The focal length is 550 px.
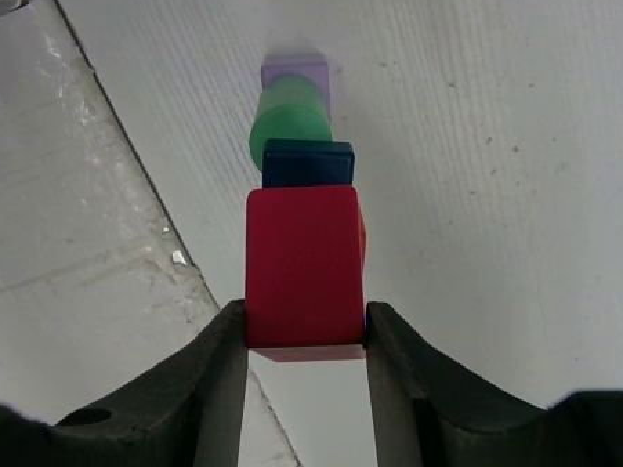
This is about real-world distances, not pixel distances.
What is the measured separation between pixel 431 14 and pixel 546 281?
0.553 ft

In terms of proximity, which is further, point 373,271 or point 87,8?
point 373,271

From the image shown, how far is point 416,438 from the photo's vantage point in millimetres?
76

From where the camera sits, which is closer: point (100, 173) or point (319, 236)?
point (319, 236)

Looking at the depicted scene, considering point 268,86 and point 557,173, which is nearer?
point 268,86

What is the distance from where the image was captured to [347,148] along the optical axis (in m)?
0.181

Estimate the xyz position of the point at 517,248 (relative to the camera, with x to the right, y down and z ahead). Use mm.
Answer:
(118, 8, 310)

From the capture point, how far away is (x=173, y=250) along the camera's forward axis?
30.0cm

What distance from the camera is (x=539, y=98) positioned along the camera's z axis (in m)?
0.272

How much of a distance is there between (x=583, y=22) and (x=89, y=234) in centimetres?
27.1

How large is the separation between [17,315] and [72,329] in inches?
1.26

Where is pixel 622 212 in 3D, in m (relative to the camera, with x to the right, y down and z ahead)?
(0.174, -0.012, 0.301)

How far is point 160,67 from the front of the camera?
0.259 meters

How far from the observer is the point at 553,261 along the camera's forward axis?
0.314 meters

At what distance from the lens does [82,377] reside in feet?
1.096

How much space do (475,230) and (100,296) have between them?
0.215 metres

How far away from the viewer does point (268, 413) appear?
35.3 cm
